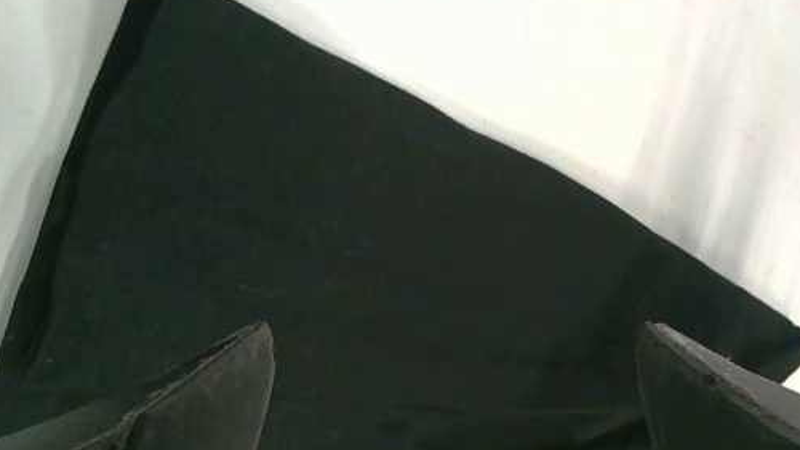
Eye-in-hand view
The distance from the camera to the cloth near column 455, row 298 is 31.1 centimeters.
